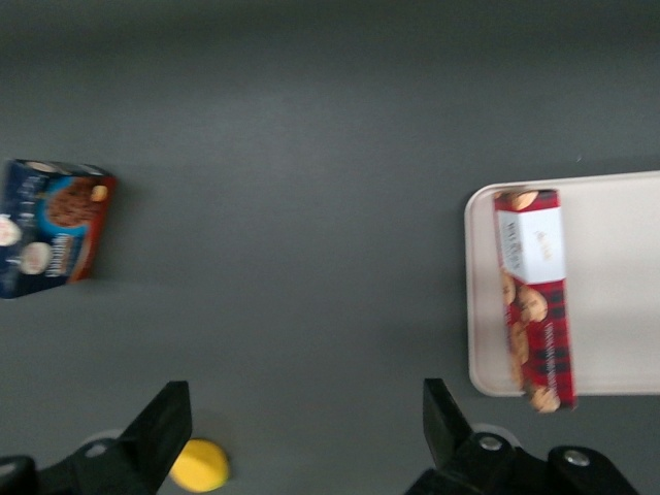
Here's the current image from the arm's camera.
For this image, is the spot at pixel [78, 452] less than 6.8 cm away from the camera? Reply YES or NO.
NO.

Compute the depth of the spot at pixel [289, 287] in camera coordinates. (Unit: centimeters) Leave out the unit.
50.4

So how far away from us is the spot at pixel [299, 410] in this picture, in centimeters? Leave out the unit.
52.8

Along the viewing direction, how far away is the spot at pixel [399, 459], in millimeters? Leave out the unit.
523

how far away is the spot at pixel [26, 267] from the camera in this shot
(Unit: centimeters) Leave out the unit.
44.1

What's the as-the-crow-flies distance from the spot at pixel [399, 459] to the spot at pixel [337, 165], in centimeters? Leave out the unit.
38.7

